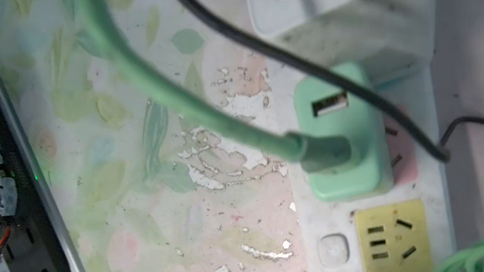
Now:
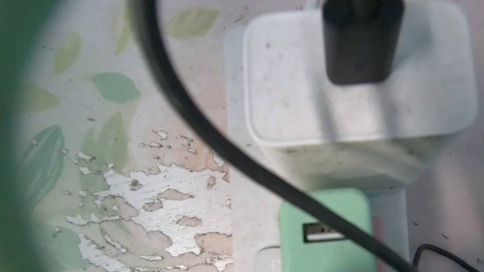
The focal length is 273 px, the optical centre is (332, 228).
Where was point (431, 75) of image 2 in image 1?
out of view
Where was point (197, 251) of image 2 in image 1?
[264, 162]
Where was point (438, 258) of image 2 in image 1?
[479, 128]
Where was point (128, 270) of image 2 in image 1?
[222, 186]
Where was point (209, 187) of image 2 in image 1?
[265, 106]
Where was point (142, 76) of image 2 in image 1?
[202, 25]
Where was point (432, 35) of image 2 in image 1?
out of view
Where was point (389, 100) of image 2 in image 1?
out of view
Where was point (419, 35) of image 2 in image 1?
out of view
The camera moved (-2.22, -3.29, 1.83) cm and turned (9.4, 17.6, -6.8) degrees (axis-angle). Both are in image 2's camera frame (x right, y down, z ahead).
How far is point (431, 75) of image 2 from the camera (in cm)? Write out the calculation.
Same point in image 1: out of view, so can't triangulate
Depth ~ 6.2 cm
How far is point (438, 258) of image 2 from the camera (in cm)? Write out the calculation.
Same point in image 1: (479, 128)
Lens distortion: small, but non-square pixels can throw off triangulation
Depth ~ 14.9 cm
